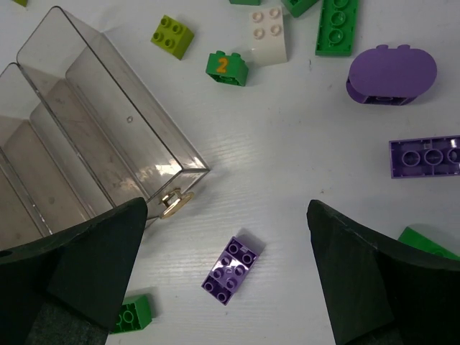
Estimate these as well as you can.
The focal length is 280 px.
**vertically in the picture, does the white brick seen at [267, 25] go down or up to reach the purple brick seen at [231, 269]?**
down

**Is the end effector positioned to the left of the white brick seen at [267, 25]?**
yes

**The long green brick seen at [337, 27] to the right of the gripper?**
yes

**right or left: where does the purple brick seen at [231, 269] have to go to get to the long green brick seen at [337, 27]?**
right

